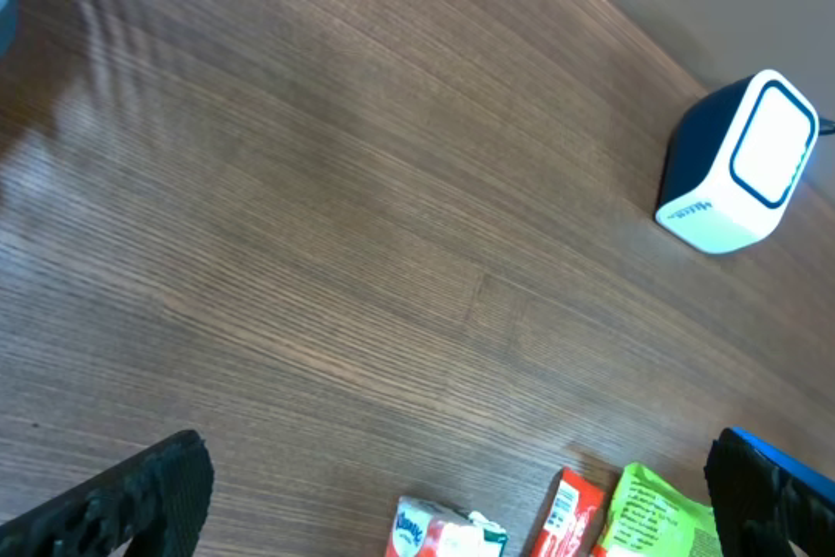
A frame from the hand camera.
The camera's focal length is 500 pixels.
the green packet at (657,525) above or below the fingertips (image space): below
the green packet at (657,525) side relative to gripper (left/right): right
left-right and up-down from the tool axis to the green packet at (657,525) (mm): right by 135; down by 229
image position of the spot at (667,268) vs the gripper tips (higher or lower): higher
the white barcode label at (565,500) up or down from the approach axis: down
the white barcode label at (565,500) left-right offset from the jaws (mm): right by 69
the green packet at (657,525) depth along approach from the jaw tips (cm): 16.3
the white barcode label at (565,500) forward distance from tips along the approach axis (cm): 16.4
